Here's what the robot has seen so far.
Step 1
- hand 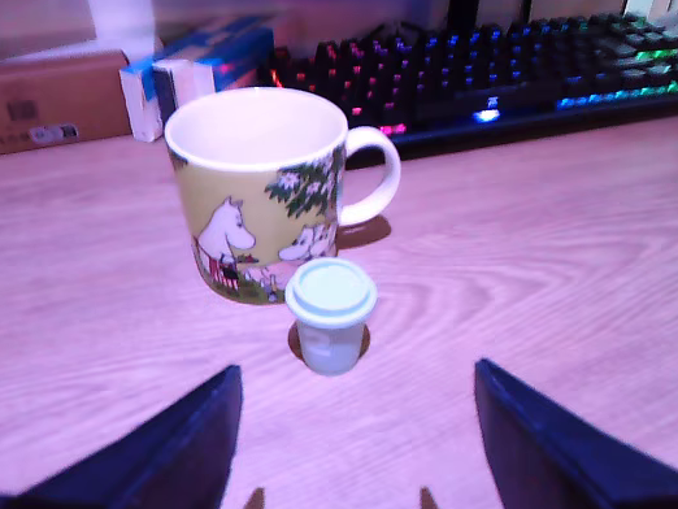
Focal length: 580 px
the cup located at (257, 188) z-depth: 24 cm.
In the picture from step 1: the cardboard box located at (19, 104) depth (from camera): 39 cm.
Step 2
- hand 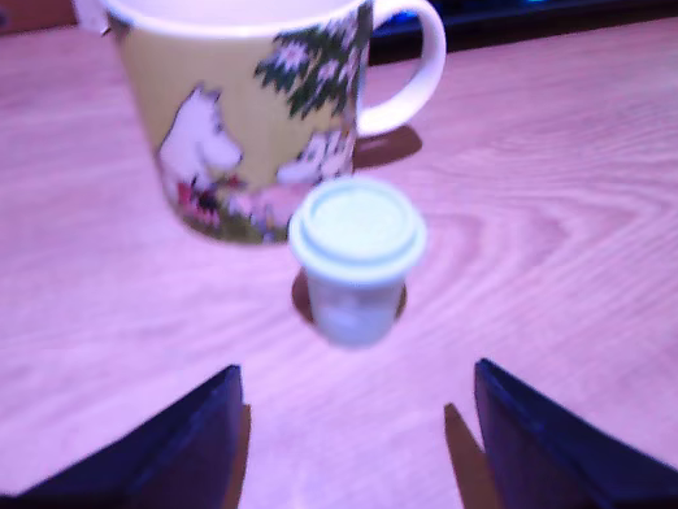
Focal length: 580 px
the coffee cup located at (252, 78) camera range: 16 cm.
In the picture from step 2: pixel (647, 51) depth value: 32 cm.
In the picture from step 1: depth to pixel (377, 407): 24 cm.
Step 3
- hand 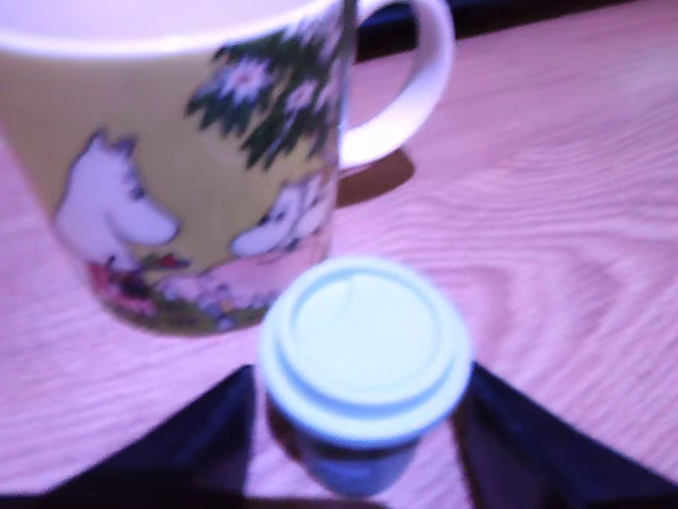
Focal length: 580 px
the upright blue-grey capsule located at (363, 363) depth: 10 cm.
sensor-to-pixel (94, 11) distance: 14 cm.
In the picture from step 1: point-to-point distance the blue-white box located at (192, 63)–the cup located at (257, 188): 21 cm.
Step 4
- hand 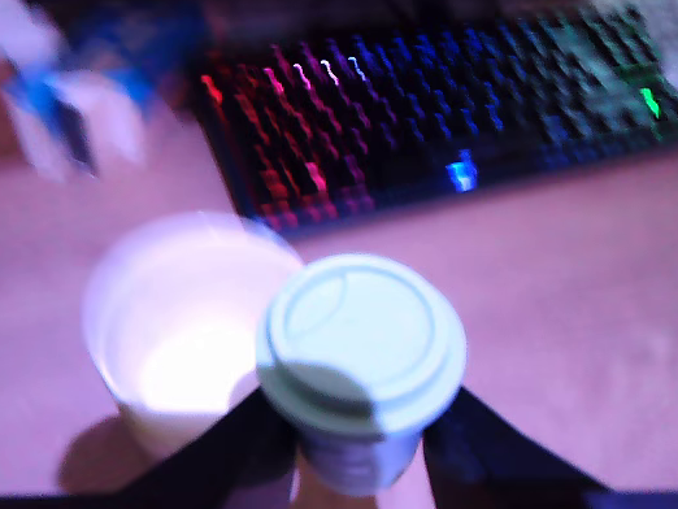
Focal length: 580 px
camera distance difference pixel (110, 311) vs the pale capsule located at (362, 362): 11 cm.
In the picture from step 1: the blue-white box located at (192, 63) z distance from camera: 41 cm.
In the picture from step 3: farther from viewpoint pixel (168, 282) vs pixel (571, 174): Pixel (571, 174).
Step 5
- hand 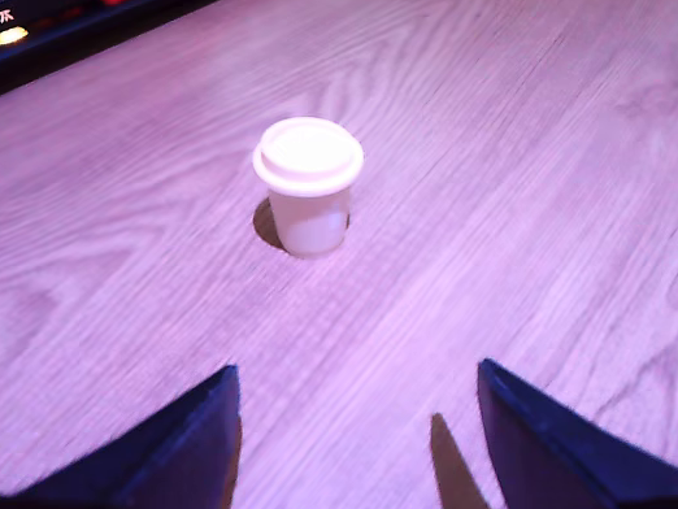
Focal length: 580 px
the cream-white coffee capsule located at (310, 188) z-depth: 18 cm.
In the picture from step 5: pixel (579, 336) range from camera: 19 cm.
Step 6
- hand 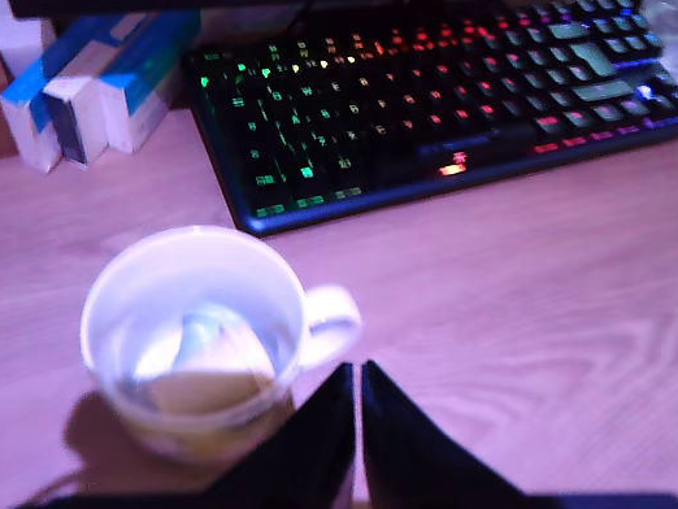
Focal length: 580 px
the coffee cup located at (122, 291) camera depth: 23 cm.
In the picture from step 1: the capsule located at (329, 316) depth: 22 cm.
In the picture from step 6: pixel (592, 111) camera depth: 39 cm.
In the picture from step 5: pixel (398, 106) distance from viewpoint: 29 cm.
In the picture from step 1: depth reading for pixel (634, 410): 24 cm.
